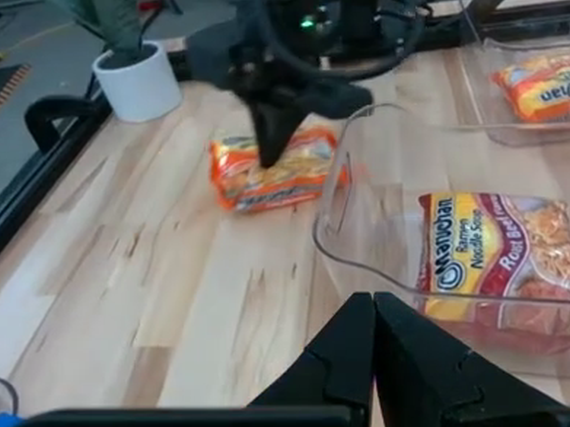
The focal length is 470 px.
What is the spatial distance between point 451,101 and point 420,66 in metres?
0.114

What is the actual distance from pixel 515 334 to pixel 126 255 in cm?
35.9

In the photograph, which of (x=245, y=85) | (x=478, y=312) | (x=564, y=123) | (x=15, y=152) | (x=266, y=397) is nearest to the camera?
(x=266, y=397)

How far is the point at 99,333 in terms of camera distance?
1.326ft

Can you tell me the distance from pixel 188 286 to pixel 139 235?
105mm

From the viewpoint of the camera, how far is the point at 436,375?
0.064 metres

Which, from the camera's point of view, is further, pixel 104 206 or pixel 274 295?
pixel 104 206

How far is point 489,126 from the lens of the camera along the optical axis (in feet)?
1.649

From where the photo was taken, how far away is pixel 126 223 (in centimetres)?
51.8

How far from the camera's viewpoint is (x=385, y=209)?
449mm

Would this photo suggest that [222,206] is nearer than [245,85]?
No

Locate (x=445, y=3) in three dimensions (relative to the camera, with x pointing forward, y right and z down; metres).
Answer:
(0.755, 0.261, -0.341)

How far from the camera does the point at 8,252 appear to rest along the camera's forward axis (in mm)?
520

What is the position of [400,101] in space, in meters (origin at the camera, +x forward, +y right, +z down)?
(0.595, 0.147, -0.142)

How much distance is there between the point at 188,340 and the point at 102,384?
0.069m

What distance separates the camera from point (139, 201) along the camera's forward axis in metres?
0.543

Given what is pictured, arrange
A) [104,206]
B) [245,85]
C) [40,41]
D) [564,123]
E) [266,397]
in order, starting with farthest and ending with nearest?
[40,41], [104,206], [564,123], [245,85], [266,397]

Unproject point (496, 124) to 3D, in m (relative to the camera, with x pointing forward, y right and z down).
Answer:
(0.498, 0.231, -0.097)

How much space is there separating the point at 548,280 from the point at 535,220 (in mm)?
52

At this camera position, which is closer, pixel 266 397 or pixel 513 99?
pixel 266 397

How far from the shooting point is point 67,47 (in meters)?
4.078

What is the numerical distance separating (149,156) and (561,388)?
0.515 m

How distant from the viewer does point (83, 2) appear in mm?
599
